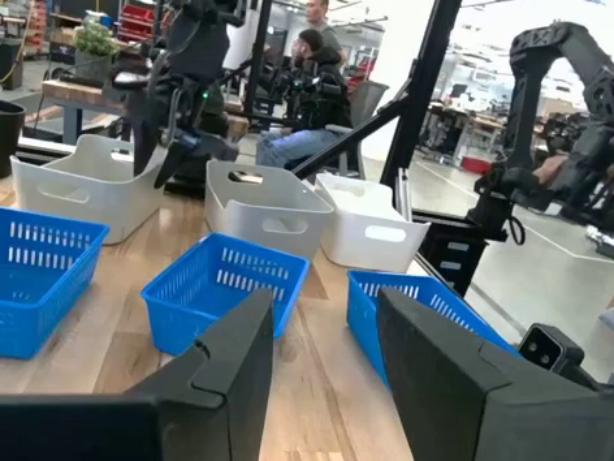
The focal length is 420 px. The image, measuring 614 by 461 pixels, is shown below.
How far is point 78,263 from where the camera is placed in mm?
338

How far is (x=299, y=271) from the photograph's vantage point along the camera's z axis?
43.8 centimetres

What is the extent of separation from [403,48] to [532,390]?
3.884m

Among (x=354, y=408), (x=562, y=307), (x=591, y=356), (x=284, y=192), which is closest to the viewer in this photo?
(x=354, y=408)

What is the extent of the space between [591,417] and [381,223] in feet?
1.754

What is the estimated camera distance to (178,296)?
0.386 meters

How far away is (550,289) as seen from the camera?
10.776ft

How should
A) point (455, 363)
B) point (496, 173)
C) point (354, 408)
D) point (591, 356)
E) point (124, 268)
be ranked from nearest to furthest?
point (455, 363)
point (354, 408)
point (124, 268)
point (496, 173)
point (591, 356)

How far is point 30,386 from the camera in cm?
27.9

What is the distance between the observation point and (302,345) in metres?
0.400

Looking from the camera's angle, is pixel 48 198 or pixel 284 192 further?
pixel 284 192

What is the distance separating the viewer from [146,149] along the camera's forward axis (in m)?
0.518

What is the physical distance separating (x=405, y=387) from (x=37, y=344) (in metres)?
0.309

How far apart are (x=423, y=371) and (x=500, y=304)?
3033 mm

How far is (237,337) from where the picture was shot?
0.075 metres

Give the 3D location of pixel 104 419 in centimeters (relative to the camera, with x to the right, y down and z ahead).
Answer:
(-1.7, 1.6, 3.4)

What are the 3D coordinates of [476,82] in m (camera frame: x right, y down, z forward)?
(1.573, -1.372, 3.972)

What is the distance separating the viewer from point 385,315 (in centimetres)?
9.9

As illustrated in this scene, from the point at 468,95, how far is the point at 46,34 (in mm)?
3998

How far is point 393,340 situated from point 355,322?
1.123ft

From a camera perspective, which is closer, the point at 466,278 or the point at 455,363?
the point at 455,363

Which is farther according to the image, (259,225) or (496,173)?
(496,173)

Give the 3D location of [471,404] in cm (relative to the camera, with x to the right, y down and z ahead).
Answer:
(2.5, 2.6, 6.4)
